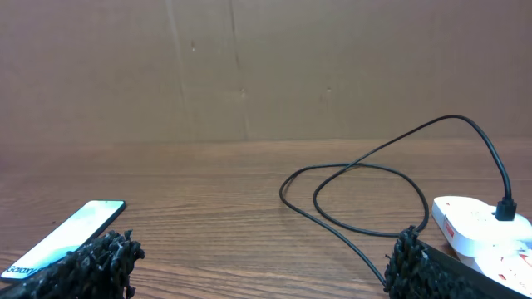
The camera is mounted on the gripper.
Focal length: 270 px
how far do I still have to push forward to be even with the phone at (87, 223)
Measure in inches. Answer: It's 9.9 in.
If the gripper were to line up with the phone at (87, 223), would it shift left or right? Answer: The phone at (87, 223)? left.
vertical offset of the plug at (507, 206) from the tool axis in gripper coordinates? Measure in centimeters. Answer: Go 8.5 cm down.
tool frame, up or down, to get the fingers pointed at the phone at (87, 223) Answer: Shift down.
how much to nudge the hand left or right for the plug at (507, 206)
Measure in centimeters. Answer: From here, 23.2 cm right.
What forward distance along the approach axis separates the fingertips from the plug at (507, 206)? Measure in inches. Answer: Something like 5.5 in.
